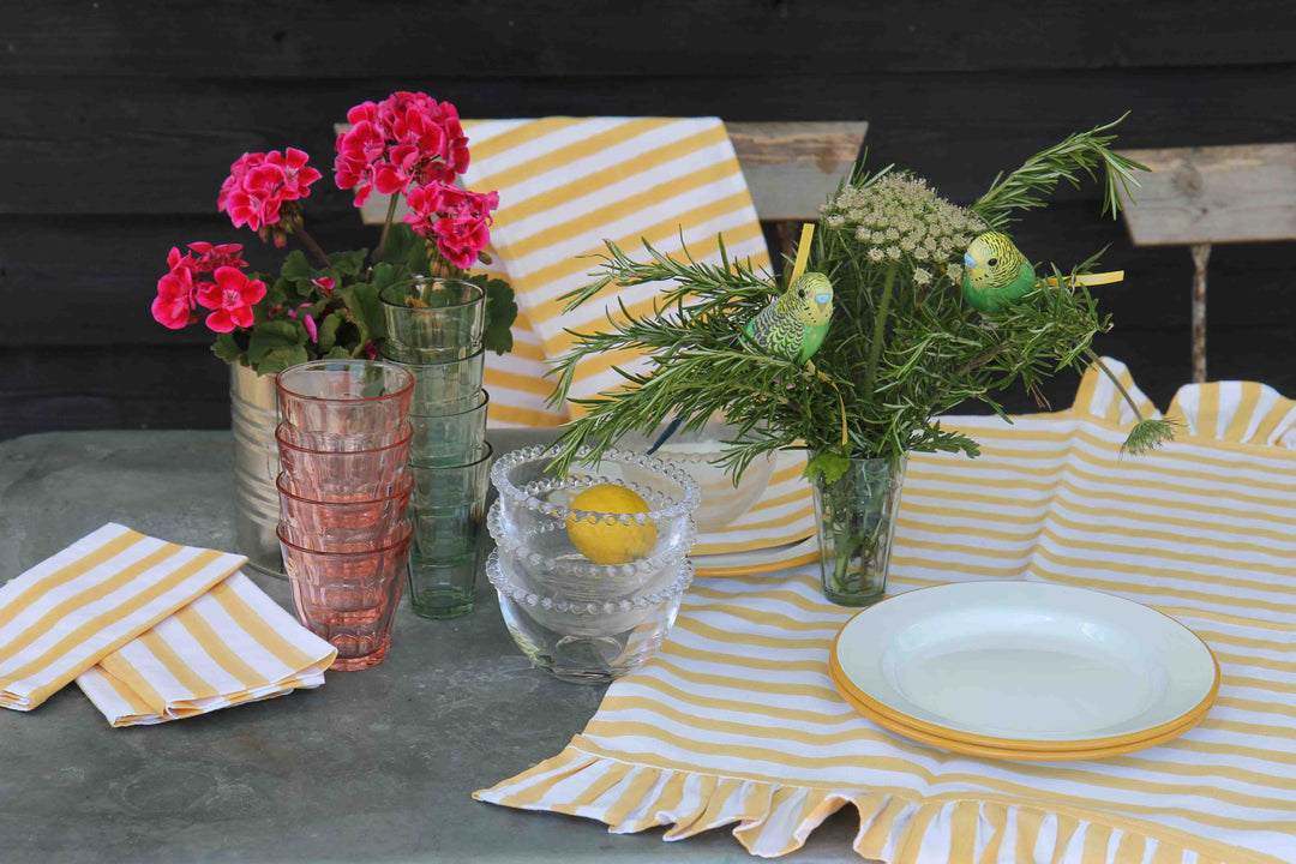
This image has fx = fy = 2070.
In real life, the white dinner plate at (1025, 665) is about 25.5 centimeters long.
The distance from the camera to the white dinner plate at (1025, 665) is 138.1 centimeters.
